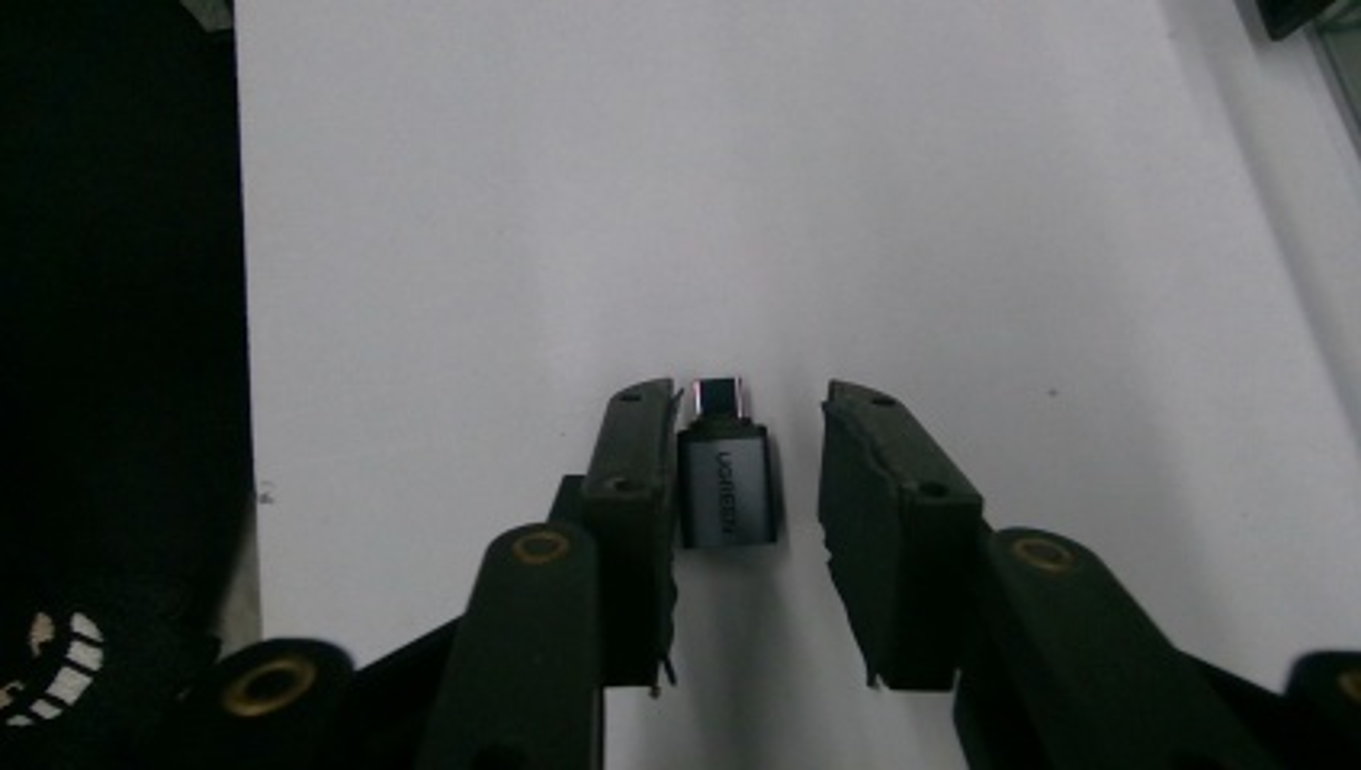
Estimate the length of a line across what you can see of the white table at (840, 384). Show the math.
Real span ≈ 17.9 cm
Endpoints: (255, 384), (1330, 384)
Span in pixels = 1330 − 255 = 1075 px
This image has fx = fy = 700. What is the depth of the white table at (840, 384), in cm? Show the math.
Distance = focal length × real span ÷ span in pixels = 700 × 17.9 ÷ 1075 = 11.7 cm
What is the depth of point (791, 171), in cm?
12.4
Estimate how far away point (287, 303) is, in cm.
12.2
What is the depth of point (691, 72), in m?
0.129
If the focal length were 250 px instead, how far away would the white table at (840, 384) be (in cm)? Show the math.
Distance = focal length × real span ÷ span in pixels = 250 × 17.9 ÷ 1075 = 4.2 cm
